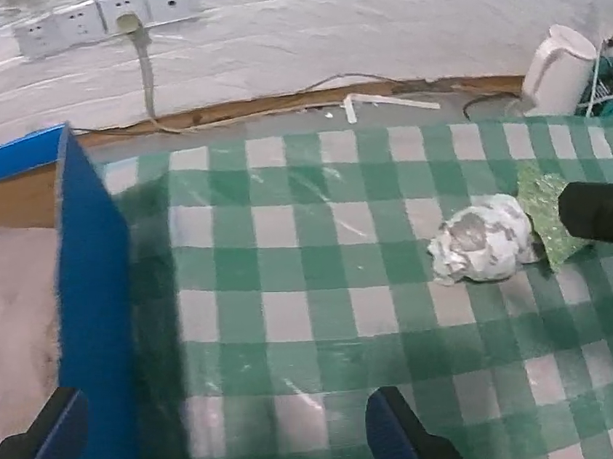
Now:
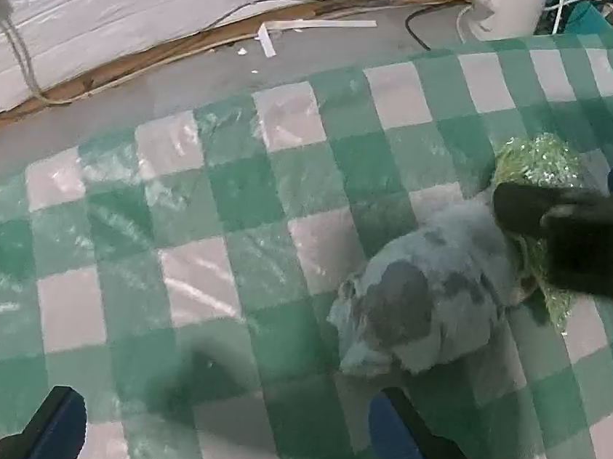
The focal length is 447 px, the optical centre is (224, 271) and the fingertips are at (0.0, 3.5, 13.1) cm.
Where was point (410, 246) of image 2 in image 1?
[475, 209]
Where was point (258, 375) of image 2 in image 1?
[386, 277]
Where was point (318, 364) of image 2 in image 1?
[420, 277]
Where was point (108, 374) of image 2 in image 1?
[299, 265]
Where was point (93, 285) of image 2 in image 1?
[289, 215]
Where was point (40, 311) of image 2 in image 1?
[253, 224]
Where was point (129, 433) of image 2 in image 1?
[310, 300]
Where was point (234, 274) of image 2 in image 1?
[374, 222]
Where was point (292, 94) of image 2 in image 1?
[408, 131]
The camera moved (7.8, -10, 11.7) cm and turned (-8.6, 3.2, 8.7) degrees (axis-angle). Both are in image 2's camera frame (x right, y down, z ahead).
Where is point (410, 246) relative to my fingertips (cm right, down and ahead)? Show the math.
In image 1: (475, 209)
Lens distortion: too large to triangulate
Estimated depth ~ 15.0 cm
Right of the camera ~ 6.6 cm
Down from the camera ~ -0.9 cm
From the fingertips = (right, down, depth) - fingertips = (6.6, -0.9, 15.0) - (0.0, 3.5, 13.1) = (6.6, -4.4, 1.9) cm
Would closing now pinch that exact spot? no
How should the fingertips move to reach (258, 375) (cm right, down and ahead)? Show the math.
In image 1: (386, 277)
Lens distortion: small
Corrected for the turn = (386, 277) rotated by (8.6, -3.2, -8.7) degrees = (354, 188)
Shift in y = 188 - 375 = -187 px
Pixels from centre = 188 - 271 = -83 px
Depth = (focal length * move down - pixels from centre * move ahead) / shift = (447 * (-10) - (-83) * 11.7) / (-187) = (-4470 - (-971.1)) / (-187) = -3498.9 / (-187) = 18.7 cm
Right of the camera = (x - centre x) * depth / focal length = (258 - 224) * 18.7 / 447 = 1.4 cm
Down from the camera = (y - centre y) * depth / focal length = (375 - 271) * 18.7 / 447 = 4.4 cm
From the fingertips = (right, down, depth) - fingertips = (1.4, 4.4, 18.7) - (0.0, 3.5, 13.1) = (1.4, 0.9, 5.6) cm
Would closing now pinch that exact spot? no
